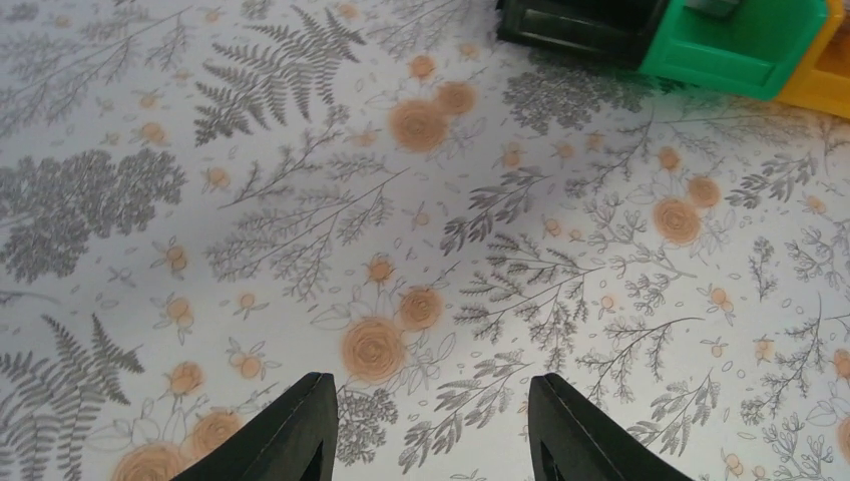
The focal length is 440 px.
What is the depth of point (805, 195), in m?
0.371
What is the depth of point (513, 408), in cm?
28.6
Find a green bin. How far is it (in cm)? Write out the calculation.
Pixel: (710, 50)
Edge pixels: (649, 50), (806, 50)
Size in pixels = 806 - 649 = 157 px
True size ≈ 12.4 cm
Distance = focal length × true size / size in pixels = 440 × 12.4 / 157 = 34.8 cm
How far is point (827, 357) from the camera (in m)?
0.328
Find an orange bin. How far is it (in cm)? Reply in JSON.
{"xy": [816, 90], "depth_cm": 36.0}
